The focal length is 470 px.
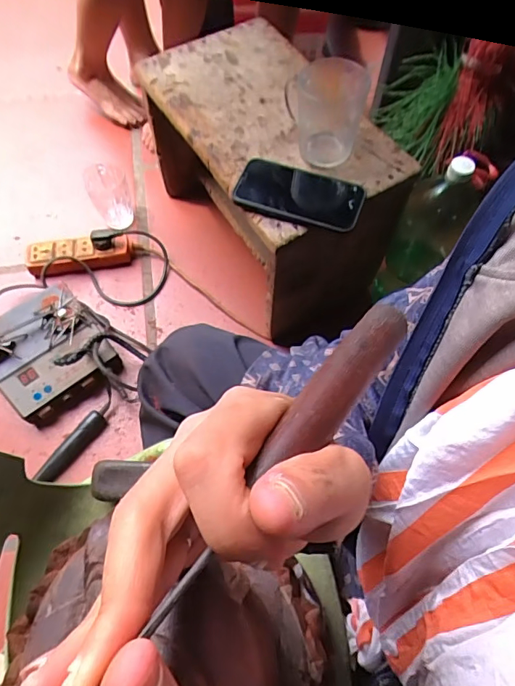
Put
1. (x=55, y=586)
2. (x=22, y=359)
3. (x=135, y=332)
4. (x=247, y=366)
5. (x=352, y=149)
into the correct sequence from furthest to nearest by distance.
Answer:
(x=135, y=332), (x=22, y=359), (x=352, y=149), (x=247, y=366), (x=55, y=586)

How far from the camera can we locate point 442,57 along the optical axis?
0.727m

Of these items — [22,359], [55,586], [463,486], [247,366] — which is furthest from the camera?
[22,359]

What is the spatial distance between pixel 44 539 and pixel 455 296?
42.2 cm

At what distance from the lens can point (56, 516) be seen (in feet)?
1.491

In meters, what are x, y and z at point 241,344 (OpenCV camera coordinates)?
(-0.019, 0.002, 0.572)

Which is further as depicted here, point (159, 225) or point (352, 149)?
point (159, 225)

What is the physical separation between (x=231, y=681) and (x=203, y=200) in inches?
33.18

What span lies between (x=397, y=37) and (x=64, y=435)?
86.5cm

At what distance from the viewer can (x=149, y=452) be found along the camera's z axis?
0.514m

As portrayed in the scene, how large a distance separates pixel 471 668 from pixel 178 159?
2.587 feet

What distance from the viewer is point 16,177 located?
0.933 metres

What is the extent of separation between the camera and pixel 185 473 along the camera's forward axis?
13.1 cm

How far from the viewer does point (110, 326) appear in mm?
804

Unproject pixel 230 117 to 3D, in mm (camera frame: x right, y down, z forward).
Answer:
(-37, -308, 635)

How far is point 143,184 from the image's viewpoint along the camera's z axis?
3.016 feet

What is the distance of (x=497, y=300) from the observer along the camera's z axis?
0.227 metres

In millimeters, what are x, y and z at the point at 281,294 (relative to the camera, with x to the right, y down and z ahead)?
(37, -74, 704)

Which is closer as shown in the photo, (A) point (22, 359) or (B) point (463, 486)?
(B) point (463, 486)

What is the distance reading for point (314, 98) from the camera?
0.595m

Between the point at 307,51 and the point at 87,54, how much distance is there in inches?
17.33

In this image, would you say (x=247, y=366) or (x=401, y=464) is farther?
(x=247, y=366)

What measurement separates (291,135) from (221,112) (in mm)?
102
